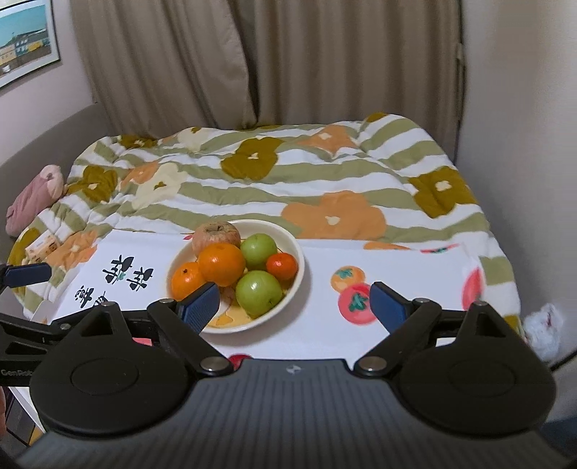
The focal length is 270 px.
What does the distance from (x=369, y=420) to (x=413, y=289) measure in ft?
1.067

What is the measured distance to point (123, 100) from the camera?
1324 millimetres

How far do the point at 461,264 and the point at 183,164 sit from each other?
1061mm

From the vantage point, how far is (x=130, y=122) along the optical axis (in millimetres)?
1432

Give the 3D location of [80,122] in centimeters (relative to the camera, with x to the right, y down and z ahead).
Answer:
(-126.1, -59.8, 115.2)

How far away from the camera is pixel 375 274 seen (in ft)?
1.164

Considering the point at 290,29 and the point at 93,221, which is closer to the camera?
the point at 93,221

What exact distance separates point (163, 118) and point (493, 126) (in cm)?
172.7

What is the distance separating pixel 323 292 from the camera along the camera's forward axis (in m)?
0.345

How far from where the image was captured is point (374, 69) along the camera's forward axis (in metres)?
1.082

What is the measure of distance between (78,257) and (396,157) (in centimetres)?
122.4

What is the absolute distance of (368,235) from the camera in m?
0.657

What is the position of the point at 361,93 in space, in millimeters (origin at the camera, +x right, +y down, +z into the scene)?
(342, -634, 1177)

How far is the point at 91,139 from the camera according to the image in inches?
48.94

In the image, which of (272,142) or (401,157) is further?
(272,142)

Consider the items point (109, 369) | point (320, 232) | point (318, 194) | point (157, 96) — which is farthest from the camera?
point (157, 96)

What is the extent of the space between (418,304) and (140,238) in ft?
1.732

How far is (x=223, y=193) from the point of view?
0.897 meters

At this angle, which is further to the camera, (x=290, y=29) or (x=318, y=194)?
(x=290, y=29)

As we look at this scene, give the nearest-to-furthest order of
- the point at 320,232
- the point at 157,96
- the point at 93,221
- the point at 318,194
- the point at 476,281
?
1. the point at 476,281
2. the point at 320,232
3. the point at 318,194
4. the point at 93,221
5. the point at 157,96

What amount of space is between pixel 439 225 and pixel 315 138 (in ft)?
2.104

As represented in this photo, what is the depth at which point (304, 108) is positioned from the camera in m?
1.273

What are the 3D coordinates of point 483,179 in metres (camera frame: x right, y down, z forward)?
(0.817, -0.187, 0.925)
